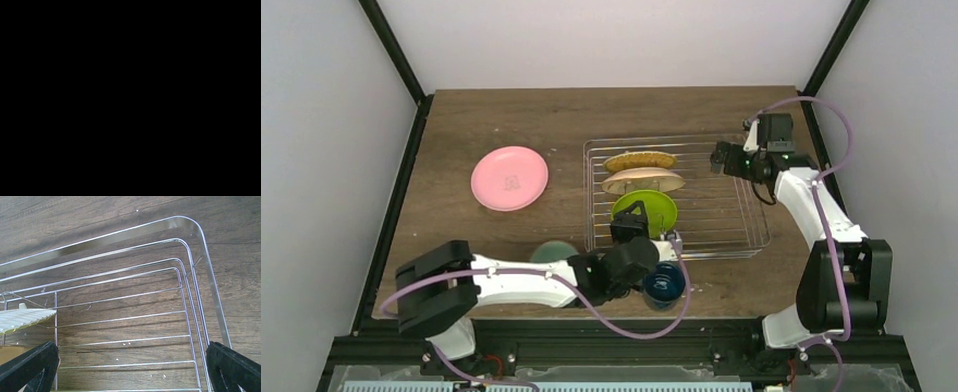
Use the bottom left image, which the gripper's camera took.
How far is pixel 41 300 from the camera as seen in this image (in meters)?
0.297

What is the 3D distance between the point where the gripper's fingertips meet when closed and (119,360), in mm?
155

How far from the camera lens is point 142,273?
9.96 inches

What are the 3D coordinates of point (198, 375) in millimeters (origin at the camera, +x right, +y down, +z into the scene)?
(89, 105, 203)

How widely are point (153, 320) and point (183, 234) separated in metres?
0.142

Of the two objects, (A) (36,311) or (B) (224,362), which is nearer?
(B) (224,362)

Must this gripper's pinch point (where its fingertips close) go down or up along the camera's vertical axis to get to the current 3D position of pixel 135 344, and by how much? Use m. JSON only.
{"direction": "down", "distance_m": 0.040}

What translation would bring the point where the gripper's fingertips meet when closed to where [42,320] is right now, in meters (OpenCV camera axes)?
(-0.105, -0.004, 0.091)

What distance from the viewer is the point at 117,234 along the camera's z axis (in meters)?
0.150

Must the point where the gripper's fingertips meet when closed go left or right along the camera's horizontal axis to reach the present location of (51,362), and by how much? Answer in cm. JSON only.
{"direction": "left", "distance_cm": 4.5}

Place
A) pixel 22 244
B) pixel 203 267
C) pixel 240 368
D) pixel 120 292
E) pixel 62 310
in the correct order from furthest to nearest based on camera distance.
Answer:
pixel 22 244 → pixel 62 310 → pixel 120 292 → pixel 203 267 → pixel 240 368

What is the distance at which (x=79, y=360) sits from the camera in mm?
252

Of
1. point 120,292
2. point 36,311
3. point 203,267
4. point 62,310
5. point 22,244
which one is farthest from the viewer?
point 22,244

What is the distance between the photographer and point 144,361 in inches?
8.88

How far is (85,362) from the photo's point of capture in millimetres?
249

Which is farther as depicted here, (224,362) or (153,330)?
(153,330)

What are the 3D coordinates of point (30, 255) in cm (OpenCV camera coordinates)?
(-20.6, -8.0, 32.8)

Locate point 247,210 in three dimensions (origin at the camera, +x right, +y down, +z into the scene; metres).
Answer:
(0.170, -0.121, 0.228)

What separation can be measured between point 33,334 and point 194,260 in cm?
30.2

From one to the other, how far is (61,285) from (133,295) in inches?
5.45

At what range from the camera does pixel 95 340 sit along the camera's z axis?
25.2 cm

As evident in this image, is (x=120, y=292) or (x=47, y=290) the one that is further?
(x=47, y=290)

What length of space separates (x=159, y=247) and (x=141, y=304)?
0.097m

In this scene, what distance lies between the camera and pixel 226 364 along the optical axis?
0.244 feet

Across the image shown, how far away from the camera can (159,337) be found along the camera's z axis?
226 mm

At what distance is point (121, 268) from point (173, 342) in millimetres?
140

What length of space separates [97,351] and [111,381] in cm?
4.8
